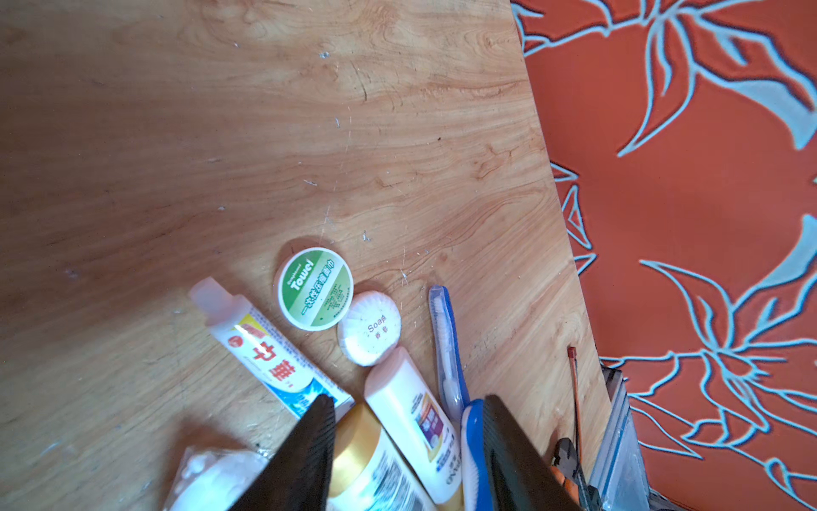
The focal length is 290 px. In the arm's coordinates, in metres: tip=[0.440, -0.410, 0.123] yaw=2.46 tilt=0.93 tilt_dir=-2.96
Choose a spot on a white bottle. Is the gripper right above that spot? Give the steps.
White bottle: pixel (415, 425)
Going straight down, the gripper lands at: (313, 368)
Offset right in the picture: about 0.066 m
Offset up in the picture: about -0.040 m
Picture right, in the arm's axes = (cos(yaw), sin(yaw)) = (cos(2.46), sin(2.46)) = (-0.777, 0.630)
Picture up, in the arm's axes = (-sin(yaw), cos(yaw)) = (-0.630, -0.777)
Move = offset right * picture right + offset up * picture up = 0.066 * (-0.777, 0.630) + (-0.040) * (-0.630, -0.777) = (-0.026, 0.073) m
Target = tip + move = (0.440, -0.410) + (-0.026, 0.073) = (0.414, -0.337) m
Length of the move = sqrt((-0.026)^2 + 0.073^2) = 0.077 m
Lined up (within 0.02 m)? 0.077 >= 0.02, so no
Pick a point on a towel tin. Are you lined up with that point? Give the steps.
Towel tin: pixel (316, 288)
Going straight down, the gripper lands at: (313, 368)
Offset right in the picture: about 0.001 m
Offset up in the picture: about 0.041 m
Picture right, in the arm's axes = (cos(yaw), sin(yaw)) = (cos(2.46), sin(2.46)) = (-0.777, 0.630)
Picture up, in the arm's axes = (-sin(yaw), cos(yaw)) = (-0.630, -0.777)
Move = offset right * picture right + offset up * picture up = 0.001 * (-0.777, 0.630) + 0.041 * (-0.630, -0.777) = (-0.027, -0.031) m
Target = tip + move = (0.440, -0.410) + (-0.027, -0.031) = (0.413, -0.441) m
Length of the move = sqrt((-0.027)^2 + (-0.031)^2) = 0.041 m
Lined up (within 0.02 m)? 0.041 >= 0.02, so no
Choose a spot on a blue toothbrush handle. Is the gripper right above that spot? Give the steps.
Blue toothbrush handle: pixel (472, 446)
Going straight down, the gripper lands at: (313, 368)
Offset right in the picture: about 0.114 m
Offset up in the picture: about -0.062 m
Picture right, in the arm's axes = (cos(yaw), sin(yaw)) = (cos(2.46), sin(2.46)) = (-0.777, 0.630)
Picture up, in the arm's axes = (-sin(yaw), cos(yaw)) = (-0.630, -0.777)
Move = offset right * picture right + offset up * picture up = 0.114 * (-0.777, 0.630) + (-0.062) * (-0.630, -0.777) = (-0.050, 0.120) m
Target = tip + move = (0.440, -0.410) + (-0.050, 0.120) = (0.390, -0.290) m
Length of the move = sqrt((-0.050)^2 + 0.120^2) = 0.130 m
Lined up (within 0.02 m)? 0.130 >= 0.02, so no
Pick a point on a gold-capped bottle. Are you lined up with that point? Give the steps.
Gold-capped bottle: pixel (367, 460)
Going straight down, the gripper lands at: (313, 368)
Offset right in the picture: about 0.031 m
Offset up in the picture: about -0.049 m
Picture right, in the arm's axes = (cos(yaw), sin(yaw)) = (cos(2.46), sin(2.46)) = (-0.777, 0.630)
Picture up, in the arm's axes = (-sin(yaw), cos(yaw)) = (-0.630, -0.777)
Move = offset right * picture right + offset up * picture up = 0.031 * (-0.777, 0.630) + (-0.049) * (-0.630, -0.777) = (0.007, 0.058) m
Target = tip + move = (0.440, -0.410) + (0.007, 0.058) = (0.447, -0.352) m
Length of the move = sqrt(0.007^2 + 0.058^2) = 0.058 m
Lined up (within 0.02 m)? 0.058 >= 0.02, so no
